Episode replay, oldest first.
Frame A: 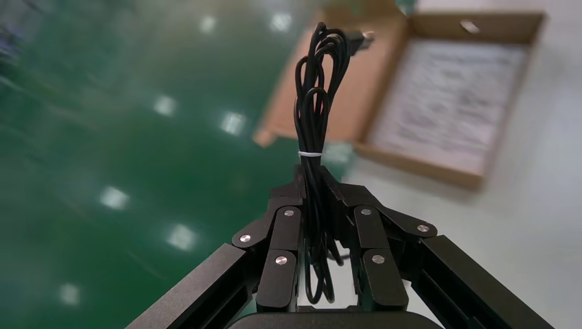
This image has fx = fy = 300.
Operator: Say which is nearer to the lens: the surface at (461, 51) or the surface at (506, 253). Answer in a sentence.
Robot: Depth-wise, of the surface at (461, 51) and the surface at (506, 253), the nearer is the surface at (506, 253).
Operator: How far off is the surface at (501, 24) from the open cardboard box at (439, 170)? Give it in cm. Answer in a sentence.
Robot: The straight-line distance between the open cardboard box at (439, 170) and the surface at (501, 24) is 22.4cm.
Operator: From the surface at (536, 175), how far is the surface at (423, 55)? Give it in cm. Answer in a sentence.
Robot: The vector from the surface at (536, 175) to the surface at (423, 55) has a length of 23.8cm.
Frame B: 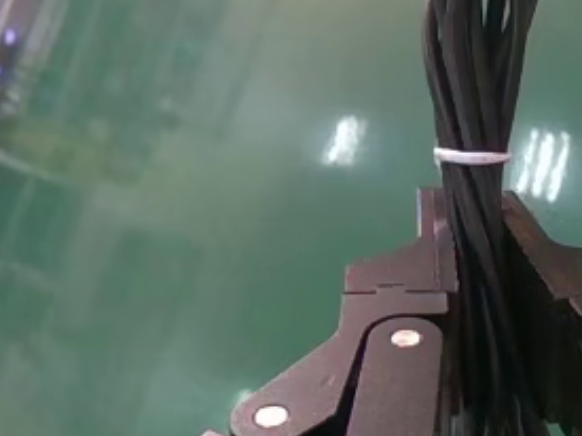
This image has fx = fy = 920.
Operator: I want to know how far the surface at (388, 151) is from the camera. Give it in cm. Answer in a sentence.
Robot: The distance between the lens and the surface at (388, 151) is 205.0cm.
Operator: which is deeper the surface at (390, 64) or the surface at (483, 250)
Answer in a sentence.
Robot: Seen from the camera, of the surface at (390, 64) and the surface at (483, 250) the further one is the surface at (390, 64).
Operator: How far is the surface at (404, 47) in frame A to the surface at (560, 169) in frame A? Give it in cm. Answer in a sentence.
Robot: Between the surface at (404, 47) in frame A and the surface at (560, 169) in frame A, the distance is 27.2cm.
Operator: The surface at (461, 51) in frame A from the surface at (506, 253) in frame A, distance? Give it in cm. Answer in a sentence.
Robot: The real-world distance between the surface at (461, 51) in frame A and the surface at (506, 253) in frame A is approximately 29.5cm.
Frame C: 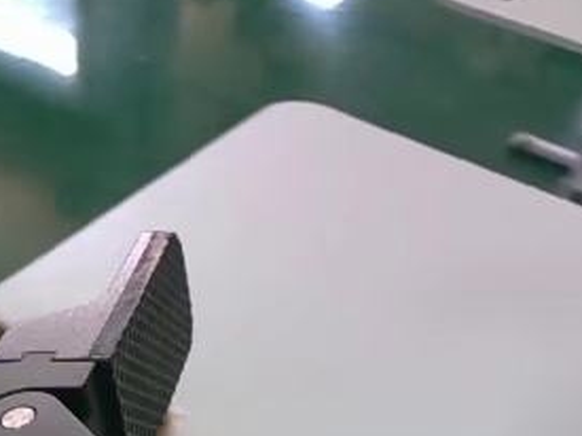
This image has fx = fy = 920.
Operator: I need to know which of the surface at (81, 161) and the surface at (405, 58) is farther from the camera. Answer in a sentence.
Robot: Comparing how far the surface at (81, 161) and the surface at (405, 58) are from the camera, the farther is the surface at (405, 58).
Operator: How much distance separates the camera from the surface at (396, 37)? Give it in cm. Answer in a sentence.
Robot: The surface at (396, 37) lies at roughly 306.5cm from the camera.
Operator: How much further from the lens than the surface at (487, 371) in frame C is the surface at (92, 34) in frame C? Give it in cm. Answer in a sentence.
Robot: Subtracting the depth of the surface at (487, 371) in frame C from that of the surface at (92, 34) in frame C gives 211.0cm.
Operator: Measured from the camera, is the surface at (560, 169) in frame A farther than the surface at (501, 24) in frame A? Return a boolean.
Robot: False
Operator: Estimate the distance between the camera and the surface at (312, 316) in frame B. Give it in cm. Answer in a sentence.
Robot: The distance between the lens and the surface at (312, 316) in frame B is 207.4cm.
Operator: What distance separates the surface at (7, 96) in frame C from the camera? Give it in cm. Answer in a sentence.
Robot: Seen from the camera, the surface at (7, 96) in frame C lies at a depth of 240.7cm.
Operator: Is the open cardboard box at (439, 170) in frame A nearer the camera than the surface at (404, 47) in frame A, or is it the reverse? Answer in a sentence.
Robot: Of the open cardboard box at (439, 170) in frame A and the surface at (404, 47) in frame A, the lower depth value goes to the open cardboard box at (439, 170) in frame A.
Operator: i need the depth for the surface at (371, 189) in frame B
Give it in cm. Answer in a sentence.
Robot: Along the camera's viewing axis, the surface at (371, 189) in frame B is 205.4cm out.
